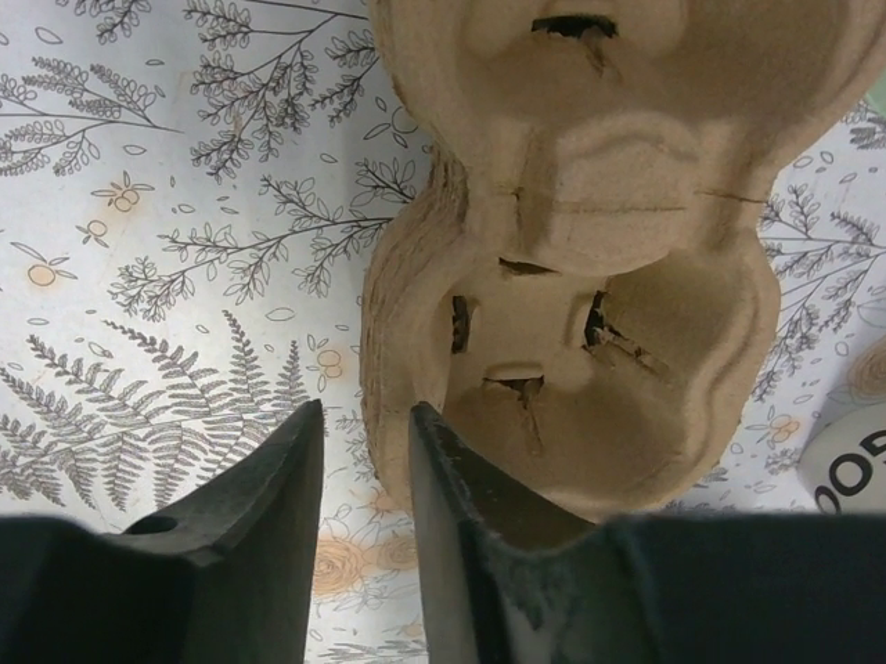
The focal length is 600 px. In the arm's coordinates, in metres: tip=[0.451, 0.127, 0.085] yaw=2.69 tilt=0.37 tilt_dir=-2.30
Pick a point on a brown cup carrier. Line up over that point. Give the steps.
Brown cup carrier: at (572, 291)
Spot straight below the gripper: (345, 280)
Error right in the image: about 0.068 m
Error up in the image: about 0.011 m
Image right, in the arm's axes = (cos(yaw), sin(yaw)) = (cos(2.69), sin(2.69)) = (-0.900, 0.436)
Image up, in the arm's axes = (-sin(yaw), cos(yaw)) = (-0.436, -0.900)
Move = error right * image right + error up * image up = 0.068 * (-0.900, 0.436) + 0.011 * (-0.436, -0.900) = (-0.066, 0.020) m
Target = tip + move = (0.451, 0.127) + (-0.066, 0.020) = (0.385, 0.147) m
Distance to move = sqrt((-0.066)^2 + 0.020^2) = 0.069 m
Lined up to begin with (within 0.02 m)? 0.069 >= 0.02, so no
